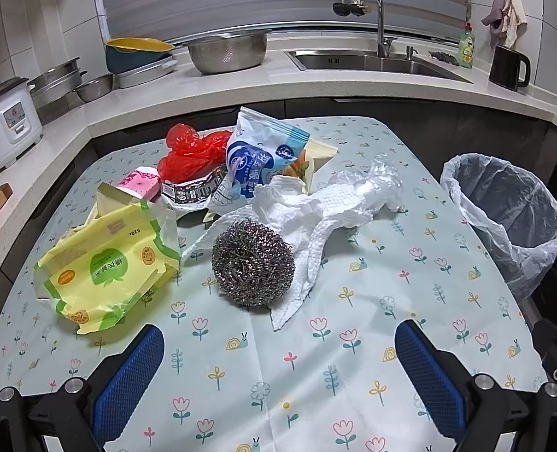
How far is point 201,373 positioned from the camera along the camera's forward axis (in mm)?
210

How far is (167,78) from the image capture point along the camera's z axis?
799 millimetres

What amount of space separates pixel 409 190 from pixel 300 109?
1.234ft

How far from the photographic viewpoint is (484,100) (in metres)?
0.61

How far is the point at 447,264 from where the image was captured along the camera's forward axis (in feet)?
0.88

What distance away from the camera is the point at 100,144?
61.8cm

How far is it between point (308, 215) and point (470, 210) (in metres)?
0.24

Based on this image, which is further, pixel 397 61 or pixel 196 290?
pixel 397 61

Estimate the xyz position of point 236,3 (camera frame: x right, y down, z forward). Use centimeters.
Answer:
(-16.7, -90.9, 88.3)

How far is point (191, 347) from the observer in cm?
23.0

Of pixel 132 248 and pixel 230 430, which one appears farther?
pixel 132 248

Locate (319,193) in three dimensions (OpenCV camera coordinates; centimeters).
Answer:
(4.3, -3.4, 29.4)

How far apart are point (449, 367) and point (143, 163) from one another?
571 mm

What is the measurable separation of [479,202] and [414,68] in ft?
2.47

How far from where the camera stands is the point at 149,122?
60.3 cm

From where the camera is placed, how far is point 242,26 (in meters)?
0.95

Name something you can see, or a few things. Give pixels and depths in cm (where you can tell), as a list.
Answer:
- table (276, 425): 17.4 cm
- yellow pack (106, 269): 25.9 cm
- scourer (253, 264): 23.5 cm
- paper towel (313, 223): 27.2 cm
- clear bag (373, 182)

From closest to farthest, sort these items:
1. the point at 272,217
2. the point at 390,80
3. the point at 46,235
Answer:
the point at 272,217 < the point at 46,235 < the point at 390,80
